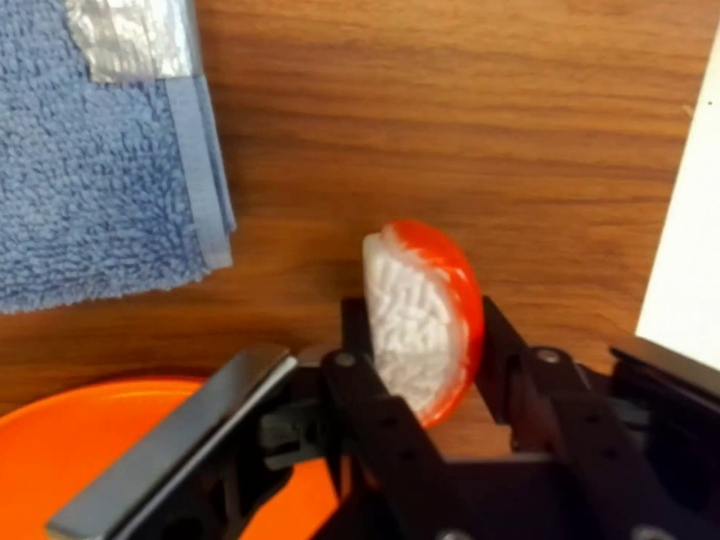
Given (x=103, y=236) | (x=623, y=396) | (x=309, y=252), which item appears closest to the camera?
(x=623, y=396)

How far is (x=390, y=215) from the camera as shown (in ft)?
0.594

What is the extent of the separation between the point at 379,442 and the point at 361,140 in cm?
10.6

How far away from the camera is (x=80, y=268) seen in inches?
6.29

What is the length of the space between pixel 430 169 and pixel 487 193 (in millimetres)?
21

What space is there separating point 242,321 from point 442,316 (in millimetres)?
72

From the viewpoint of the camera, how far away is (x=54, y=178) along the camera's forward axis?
15.0cm

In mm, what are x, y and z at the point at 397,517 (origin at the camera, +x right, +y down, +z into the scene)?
(5, 33, 74)

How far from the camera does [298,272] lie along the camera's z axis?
0.182 metres

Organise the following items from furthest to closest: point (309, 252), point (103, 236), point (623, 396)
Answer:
point (309, 252) > point (103, 236) > point (623, 396)

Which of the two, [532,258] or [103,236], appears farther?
[532,258]

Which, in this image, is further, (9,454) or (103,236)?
(9,454)

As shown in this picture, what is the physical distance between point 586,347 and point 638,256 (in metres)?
0.038

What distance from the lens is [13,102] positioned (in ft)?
0.473

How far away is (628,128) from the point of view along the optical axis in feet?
0.609

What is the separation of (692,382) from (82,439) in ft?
0.602

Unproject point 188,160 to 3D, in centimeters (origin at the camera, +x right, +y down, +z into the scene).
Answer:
(-4.9, -3.1, 15.3)

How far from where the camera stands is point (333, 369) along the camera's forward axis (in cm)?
12.4

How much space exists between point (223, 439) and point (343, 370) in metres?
0.032

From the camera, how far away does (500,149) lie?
180 millimetres

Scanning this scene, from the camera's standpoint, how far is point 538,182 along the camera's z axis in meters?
0.186

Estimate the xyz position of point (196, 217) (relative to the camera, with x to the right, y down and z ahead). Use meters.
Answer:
(-0.048, -0.015, 0.159)

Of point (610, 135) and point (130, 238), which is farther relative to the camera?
point (610, 135)
